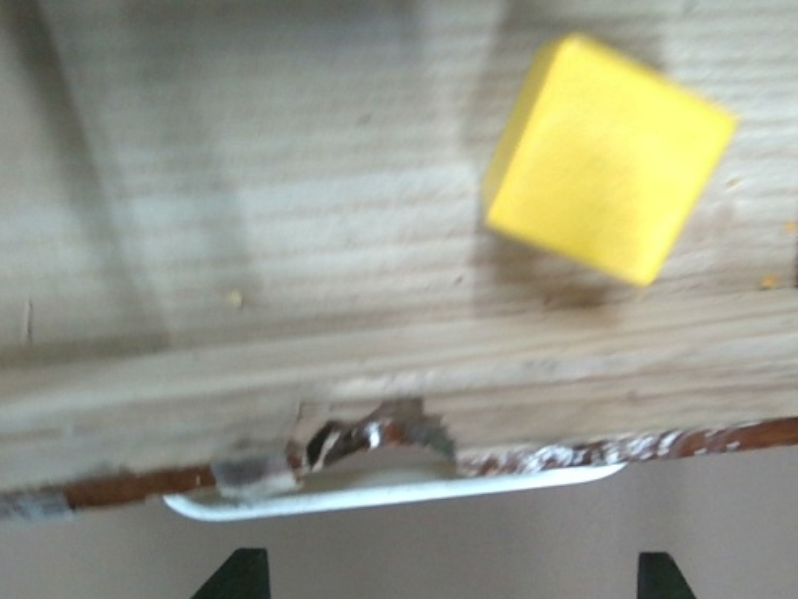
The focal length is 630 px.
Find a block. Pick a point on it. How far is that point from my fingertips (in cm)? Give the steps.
Where the fingertips would meet: pixel (452, 587), depth ≈ 16.4 cm
Block: pixel (607, 152), depth ≈ 21.2 cm
Forward = object depth - fingertip depth = 21.2 - 16.4 = 4.8 cm
Right of the fingertips ≈ 4.9 cm
Down from the fingertips ≈ -12.9 cm
Straight-line distance = √(forward² + right² + down²) = √(4.8² + 4.9² + (-12.9)²) = 14.6 cm
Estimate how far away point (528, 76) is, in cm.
24.3
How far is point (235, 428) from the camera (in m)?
0.22
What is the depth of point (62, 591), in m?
0.38
